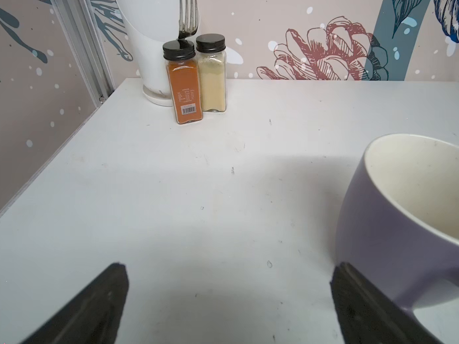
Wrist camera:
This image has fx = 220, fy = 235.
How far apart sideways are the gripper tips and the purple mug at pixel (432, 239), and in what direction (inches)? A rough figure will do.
4 in to the right

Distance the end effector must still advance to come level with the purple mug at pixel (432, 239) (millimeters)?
10 mm

